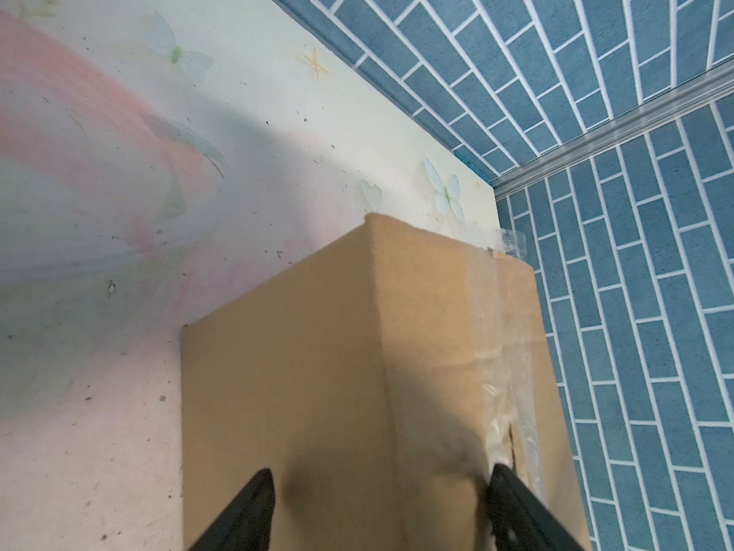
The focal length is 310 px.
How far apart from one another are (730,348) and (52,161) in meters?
0.767

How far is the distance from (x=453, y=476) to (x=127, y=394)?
17.9cm

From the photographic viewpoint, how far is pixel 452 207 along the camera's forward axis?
509mm

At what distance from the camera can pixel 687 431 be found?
443mm

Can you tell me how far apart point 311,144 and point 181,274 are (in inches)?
6.95

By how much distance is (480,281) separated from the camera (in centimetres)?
10.6

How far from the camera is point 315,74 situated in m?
0.350

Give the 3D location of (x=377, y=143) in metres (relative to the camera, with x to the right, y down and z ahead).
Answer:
(0.014, -0.152, 0.400)

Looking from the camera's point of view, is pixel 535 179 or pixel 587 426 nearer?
pixel 587 426

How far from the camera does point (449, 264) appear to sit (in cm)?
9.5

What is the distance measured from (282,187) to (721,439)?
2.235ft

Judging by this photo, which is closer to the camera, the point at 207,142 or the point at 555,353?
the point at 207,142

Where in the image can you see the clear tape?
(499,334)

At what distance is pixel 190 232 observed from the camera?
21.5 cm

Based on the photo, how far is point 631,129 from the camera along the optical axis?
21.94 inches

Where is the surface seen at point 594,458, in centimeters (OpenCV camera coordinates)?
(41.6, 31.1, 52.1)

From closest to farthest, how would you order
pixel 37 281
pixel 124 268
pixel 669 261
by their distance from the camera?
pixel 37 281, pixel 124 268, pixel 669 261

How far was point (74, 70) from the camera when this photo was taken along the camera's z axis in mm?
198
